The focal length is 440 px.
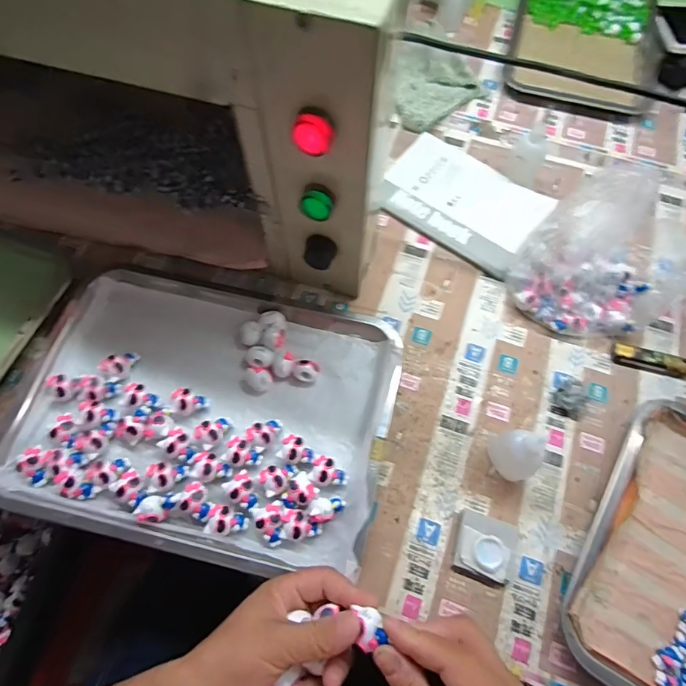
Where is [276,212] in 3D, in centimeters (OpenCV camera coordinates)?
(-6.0, -11.7, 40.3)

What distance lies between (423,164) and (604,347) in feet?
1.013

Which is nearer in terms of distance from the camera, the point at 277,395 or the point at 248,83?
the point at 248,83

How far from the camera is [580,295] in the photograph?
47.4cm

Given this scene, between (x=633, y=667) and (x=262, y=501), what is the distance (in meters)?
0.331

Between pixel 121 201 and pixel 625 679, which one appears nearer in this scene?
pixel 625 679

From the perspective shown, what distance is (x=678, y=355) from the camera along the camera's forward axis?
466mm

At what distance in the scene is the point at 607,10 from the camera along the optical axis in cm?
68.1

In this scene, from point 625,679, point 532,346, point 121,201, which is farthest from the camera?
point 121,201

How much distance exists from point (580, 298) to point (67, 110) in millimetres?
644

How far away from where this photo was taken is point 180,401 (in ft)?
1.360

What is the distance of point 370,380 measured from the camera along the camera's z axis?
44.2 centimetres

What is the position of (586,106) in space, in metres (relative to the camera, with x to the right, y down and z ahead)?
(0.343, -0.331, 0.626)

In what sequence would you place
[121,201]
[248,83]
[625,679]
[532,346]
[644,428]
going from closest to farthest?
[248,83] → [625,679] → [644,428] → [532,346] → [121,201]

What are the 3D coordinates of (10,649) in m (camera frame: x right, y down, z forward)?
(-0.373, 0.346, 0.483)

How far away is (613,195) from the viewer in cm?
44.1

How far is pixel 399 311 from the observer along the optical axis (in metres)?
0.484

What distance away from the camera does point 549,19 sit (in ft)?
2.239

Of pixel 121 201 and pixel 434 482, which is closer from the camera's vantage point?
pixel 434 482

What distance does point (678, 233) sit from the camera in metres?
0.535

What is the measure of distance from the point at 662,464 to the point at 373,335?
30.6 centimetres

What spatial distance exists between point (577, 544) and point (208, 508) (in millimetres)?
332

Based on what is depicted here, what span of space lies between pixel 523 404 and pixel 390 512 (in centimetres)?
17.8
